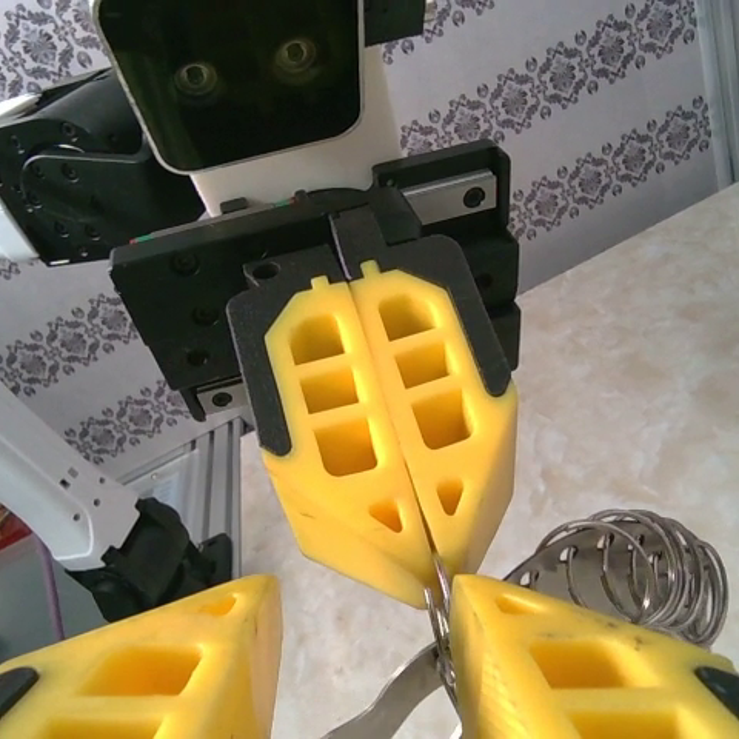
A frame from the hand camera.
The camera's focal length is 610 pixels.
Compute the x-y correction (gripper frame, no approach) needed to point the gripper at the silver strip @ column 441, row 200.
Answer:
right: 0.8 in and up: 1.8 in
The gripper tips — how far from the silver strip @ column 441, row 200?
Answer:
4.1 in
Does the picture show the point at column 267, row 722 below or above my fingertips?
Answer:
below
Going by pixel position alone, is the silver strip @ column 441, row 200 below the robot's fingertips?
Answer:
no
